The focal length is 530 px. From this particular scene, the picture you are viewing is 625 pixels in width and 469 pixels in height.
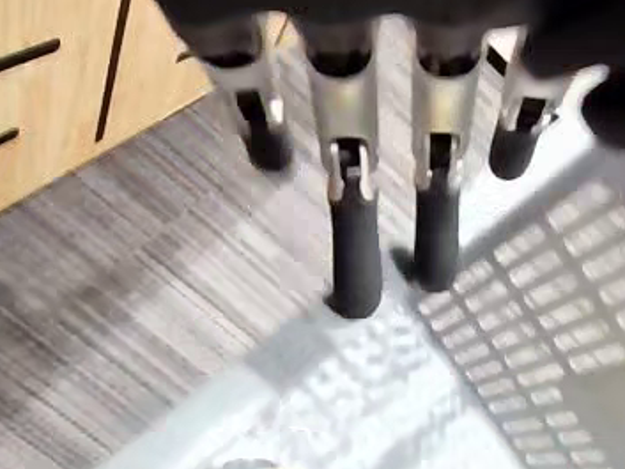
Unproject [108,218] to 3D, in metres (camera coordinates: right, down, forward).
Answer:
(-0.254, -0.015, 0.753)

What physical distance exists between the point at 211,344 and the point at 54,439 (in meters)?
0.201

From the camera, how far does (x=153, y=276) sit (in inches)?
29.12

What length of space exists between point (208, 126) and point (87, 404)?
1.473ft

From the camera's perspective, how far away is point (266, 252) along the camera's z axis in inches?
32.94

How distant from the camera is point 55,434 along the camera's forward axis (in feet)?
1.977

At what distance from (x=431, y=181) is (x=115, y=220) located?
0.678m

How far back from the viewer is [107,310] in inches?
27.32

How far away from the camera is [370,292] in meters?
0.145

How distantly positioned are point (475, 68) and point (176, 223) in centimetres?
71.4

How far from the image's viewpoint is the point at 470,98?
0.119m

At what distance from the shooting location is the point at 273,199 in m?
0.895

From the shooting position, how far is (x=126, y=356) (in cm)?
67.5

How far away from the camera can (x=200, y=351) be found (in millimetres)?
713

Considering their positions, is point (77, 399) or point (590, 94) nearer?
point (590, 94)

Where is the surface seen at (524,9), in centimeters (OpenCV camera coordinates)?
(2.4, -2.5, 6.1)

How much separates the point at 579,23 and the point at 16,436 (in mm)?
665

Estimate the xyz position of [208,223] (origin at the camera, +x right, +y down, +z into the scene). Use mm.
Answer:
(-145, -12, 814)

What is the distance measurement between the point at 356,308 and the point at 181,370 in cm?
59.1
